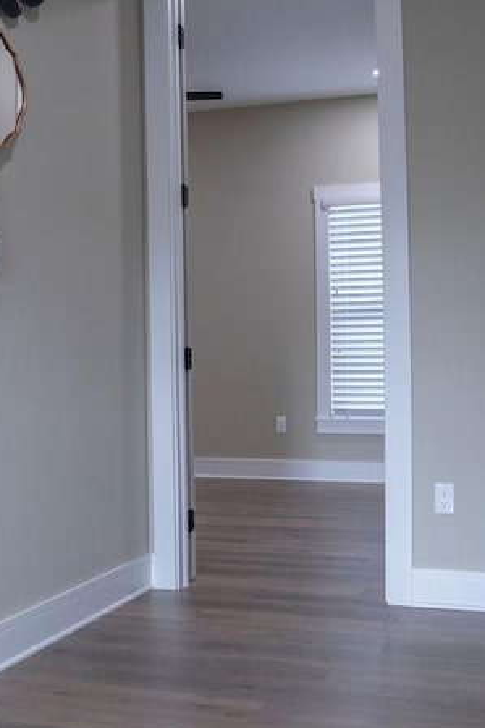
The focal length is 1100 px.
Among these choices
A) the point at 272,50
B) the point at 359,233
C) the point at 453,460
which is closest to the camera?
the point at 453,460

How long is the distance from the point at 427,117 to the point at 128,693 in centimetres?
244

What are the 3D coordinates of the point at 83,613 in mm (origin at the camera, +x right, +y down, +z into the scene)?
(-583, 914, 3980)

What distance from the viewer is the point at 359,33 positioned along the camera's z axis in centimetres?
637

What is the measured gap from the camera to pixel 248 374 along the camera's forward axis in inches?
328

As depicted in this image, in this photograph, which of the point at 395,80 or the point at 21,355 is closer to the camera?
the point at 21,355

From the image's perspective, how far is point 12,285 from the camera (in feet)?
11.5

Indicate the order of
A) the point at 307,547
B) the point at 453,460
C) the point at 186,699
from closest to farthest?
the point at 186,699 → the point at 453,460 → the point at 307,547

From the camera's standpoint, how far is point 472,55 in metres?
4.25

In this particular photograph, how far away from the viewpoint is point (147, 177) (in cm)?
463

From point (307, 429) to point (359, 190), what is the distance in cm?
179

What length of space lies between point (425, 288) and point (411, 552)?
3.32 ft

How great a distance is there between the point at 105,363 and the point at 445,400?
1.30 meters

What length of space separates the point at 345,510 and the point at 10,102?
394 centimetres

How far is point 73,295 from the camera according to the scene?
3.95m

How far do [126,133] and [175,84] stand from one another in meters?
0.36

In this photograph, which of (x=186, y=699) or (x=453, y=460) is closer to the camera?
(x=186, y=699)

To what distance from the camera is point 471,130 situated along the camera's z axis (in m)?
4.26

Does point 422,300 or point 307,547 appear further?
point 307,547

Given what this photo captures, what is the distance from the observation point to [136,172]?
4574mm

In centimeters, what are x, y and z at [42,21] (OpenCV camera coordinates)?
(-69, -118, 377)

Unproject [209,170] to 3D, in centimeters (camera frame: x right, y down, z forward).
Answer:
(-26, -148, 842)

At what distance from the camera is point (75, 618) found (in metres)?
3.91
